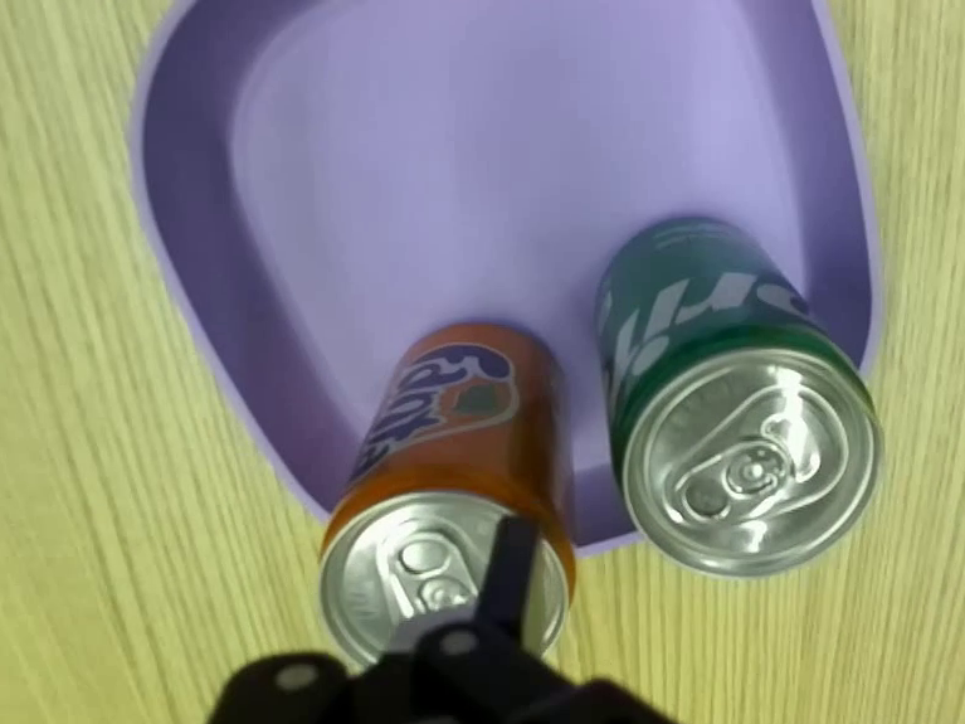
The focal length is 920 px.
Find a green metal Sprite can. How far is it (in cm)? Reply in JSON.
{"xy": [746, 448], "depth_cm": 18.5}
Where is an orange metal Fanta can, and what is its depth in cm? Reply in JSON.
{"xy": [462, 451], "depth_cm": 19.9}
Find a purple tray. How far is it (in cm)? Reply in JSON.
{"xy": [412, 155], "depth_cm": 26.0}
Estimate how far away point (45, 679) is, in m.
0.335
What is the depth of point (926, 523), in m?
0.323
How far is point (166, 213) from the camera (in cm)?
24.3
